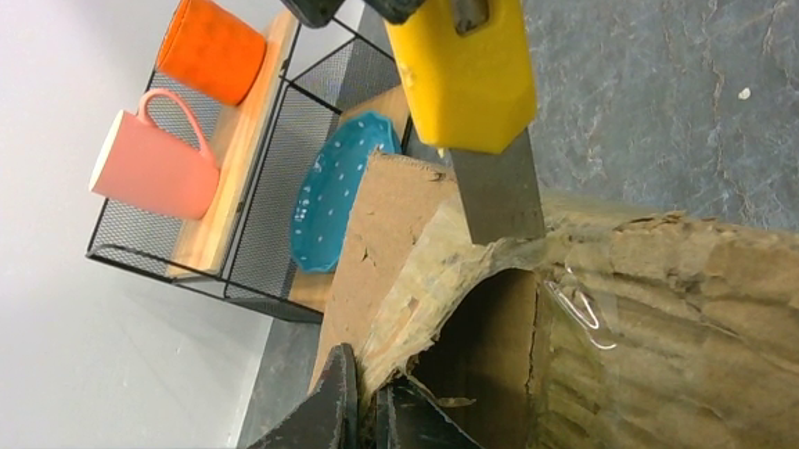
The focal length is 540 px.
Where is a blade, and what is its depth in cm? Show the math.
Position in the image: (496, 183)
Endpoints: (463, 200), (537, 183)
Size in the image = √((537 - 463)² + (200 - 183)²) = 76 px
Real size ≈ 1.3 cm
Distance from the camera = focal length · real size / size in the image = 540 · 1.3 / 76 = 9.2 cm
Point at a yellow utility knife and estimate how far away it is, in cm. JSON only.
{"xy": [461, 46], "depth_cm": 7.2}
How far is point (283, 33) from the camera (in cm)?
53.8
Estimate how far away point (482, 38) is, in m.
0.073
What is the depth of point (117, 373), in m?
0.655
